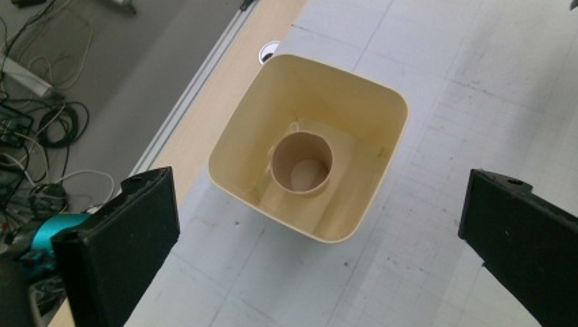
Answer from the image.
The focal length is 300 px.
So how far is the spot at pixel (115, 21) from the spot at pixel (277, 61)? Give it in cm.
160.5cm
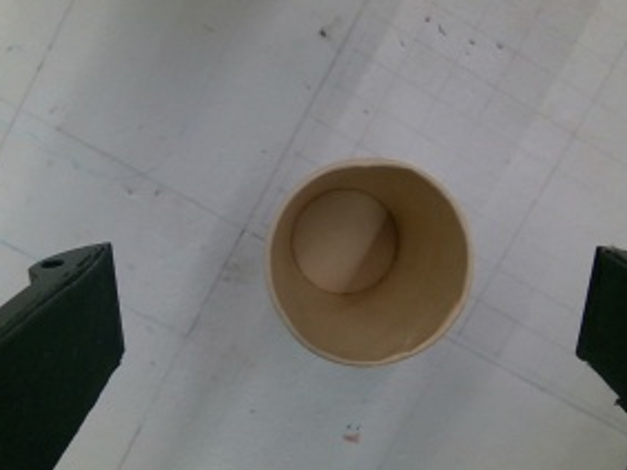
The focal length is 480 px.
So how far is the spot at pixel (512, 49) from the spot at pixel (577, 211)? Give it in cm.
8.9cm
